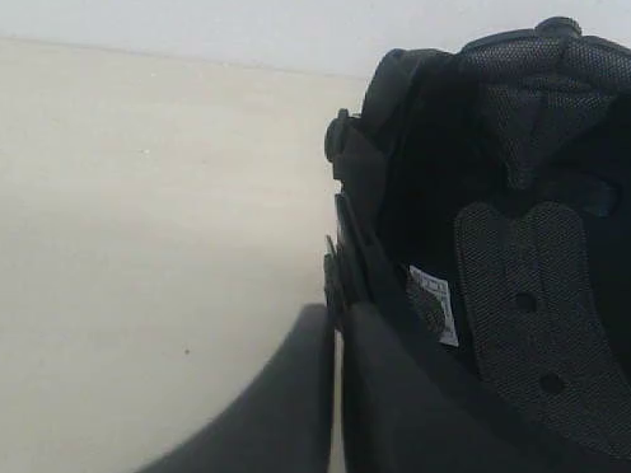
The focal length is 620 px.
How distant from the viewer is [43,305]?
39.4 cm

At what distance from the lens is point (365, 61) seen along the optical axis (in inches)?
27.80

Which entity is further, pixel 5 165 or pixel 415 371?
pixel 5 165

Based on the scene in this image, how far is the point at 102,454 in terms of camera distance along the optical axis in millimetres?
320

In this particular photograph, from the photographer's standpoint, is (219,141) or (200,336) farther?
(219,141)

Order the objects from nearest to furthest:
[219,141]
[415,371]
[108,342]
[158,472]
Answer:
[158,472] → [415,371] → [108,342] → [219,141]

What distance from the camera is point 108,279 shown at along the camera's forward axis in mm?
417

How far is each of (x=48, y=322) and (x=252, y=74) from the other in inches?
15.86

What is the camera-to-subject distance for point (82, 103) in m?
0.607

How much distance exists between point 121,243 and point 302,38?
356 mm

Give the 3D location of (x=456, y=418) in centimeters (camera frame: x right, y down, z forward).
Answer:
(1.7, 2.2, 7.7)

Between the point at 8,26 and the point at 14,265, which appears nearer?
the point at 14,265

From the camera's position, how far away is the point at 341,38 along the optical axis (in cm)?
69.2

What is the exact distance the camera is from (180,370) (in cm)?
36.3

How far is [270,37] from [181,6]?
0.328 feet

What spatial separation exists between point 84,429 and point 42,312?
0.093 meters

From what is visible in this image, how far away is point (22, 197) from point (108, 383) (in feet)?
0.646

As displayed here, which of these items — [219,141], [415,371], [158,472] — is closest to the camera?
[158,472]

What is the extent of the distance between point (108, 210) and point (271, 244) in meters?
0.126

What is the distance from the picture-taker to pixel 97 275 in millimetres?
419

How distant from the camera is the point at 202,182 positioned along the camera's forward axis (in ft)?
1.696

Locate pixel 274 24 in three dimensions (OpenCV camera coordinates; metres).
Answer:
(-0.046, -0.234, 0.686)

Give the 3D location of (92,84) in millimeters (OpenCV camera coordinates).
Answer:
(-225, -154, 642)
